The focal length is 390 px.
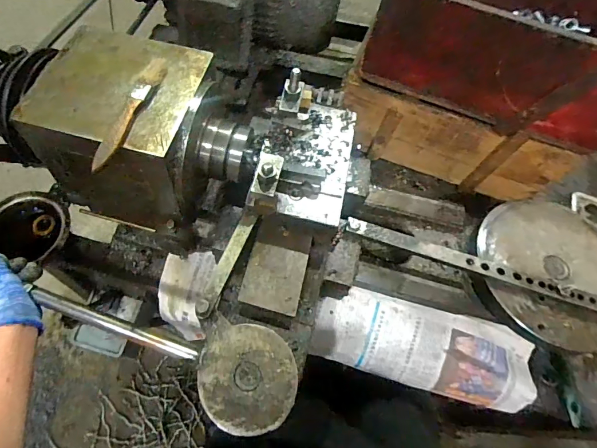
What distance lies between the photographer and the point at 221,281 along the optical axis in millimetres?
437

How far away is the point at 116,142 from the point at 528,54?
1.637ft

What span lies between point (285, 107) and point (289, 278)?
0.213 meters

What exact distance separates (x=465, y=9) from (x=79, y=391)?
1.351m

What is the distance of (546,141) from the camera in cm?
60.0

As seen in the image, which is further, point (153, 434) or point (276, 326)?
point (153, 434)

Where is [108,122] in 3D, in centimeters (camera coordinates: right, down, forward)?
(-20.5, -10.8, 38.3)

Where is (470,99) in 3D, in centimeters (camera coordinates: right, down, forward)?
(24.5, -18.2, 58.3)

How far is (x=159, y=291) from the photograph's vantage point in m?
0.613

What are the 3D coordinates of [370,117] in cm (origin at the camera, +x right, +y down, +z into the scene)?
(12.1, -18.6, 67.8)

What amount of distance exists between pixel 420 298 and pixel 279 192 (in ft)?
0.756

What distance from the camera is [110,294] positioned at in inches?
25.02

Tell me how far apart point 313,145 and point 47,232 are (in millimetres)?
454

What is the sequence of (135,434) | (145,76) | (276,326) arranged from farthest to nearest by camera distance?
1. (135,434)
2. (276,326)
3. (145,76)

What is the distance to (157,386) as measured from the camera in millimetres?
1186

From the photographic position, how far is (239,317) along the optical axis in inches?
18.17

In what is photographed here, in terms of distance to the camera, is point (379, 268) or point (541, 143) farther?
point (541, 143)

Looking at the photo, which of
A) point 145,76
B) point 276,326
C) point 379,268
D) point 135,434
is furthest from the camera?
point 135,434

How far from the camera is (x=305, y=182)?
465 millimetres

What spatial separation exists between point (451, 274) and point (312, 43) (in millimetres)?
423

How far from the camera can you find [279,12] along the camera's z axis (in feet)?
1.977

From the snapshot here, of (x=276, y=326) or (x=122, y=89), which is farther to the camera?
(x=276, y=326)

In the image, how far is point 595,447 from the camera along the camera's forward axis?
1260 mm
